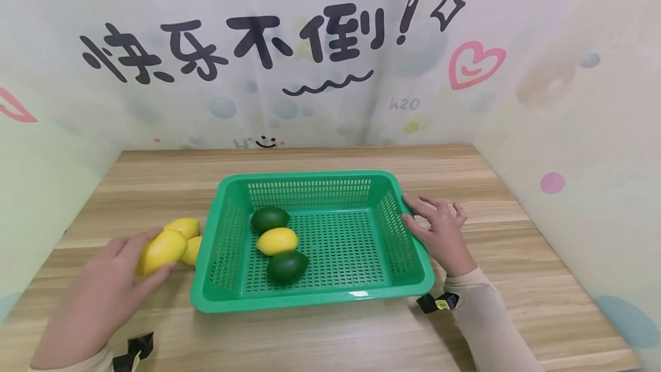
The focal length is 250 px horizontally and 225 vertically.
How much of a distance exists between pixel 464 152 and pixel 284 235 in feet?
2.024

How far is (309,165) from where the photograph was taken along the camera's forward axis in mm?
676

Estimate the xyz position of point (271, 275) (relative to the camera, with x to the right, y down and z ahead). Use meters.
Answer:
(-0.102, 0.170, 0.421)

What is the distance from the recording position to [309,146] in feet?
2.358

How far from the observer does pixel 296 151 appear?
71.2 cm

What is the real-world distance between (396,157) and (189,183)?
1.830ft

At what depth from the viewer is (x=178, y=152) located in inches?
26.65

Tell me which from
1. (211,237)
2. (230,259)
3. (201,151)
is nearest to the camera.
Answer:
(211,237)

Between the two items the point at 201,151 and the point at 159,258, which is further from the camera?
the point at 201,151

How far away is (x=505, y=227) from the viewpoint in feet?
1.865

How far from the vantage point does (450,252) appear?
1.231 ft

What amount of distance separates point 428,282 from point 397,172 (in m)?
0.383

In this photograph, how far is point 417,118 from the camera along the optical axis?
67.9 cm

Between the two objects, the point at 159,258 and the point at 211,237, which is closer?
the point at 159,258

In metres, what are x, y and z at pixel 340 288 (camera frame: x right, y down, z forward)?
(0.016, 0.203, 0.445)

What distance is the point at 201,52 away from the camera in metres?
0.463

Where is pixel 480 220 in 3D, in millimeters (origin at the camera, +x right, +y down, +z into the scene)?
(352, 90, 582)

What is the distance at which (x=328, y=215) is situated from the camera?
0.547 meters

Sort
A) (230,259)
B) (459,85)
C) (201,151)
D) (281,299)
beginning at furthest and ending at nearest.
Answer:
1. (201,151)
2. (459,85)
3. (230,259)
4. (281,299)

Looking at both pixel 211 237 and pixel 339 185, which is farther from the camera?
pixel 339 185

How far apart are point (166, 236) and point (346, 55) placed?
475 mm

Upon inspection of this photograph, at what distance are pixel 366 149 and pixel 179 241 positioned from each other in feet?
1.775

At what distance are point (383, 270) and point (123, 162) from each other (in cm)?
69.9
